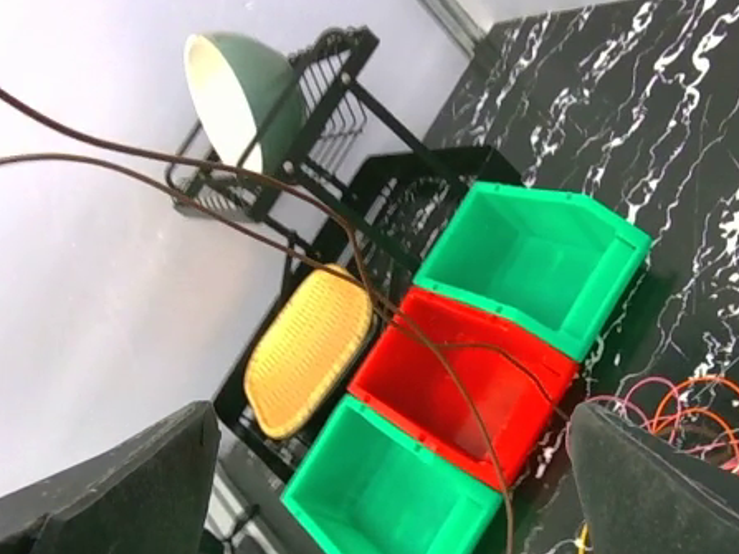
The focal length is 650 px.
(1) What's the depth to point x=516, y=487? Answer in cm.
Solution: 52.0 centimeters, roughly.
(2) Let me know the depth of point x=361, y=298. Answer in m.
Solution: The depth is 0.730 meters.
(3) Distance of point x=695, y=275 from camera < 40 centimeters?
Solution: nope
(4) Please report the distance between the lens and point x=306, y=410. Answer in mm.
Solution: About 684 millimeters from the camera.
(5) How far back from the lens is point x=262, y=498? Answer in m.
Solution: Close to 0.763 meters.
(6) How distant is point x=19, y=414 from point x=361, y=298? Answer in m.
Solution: The distance is about 0.442 meters.
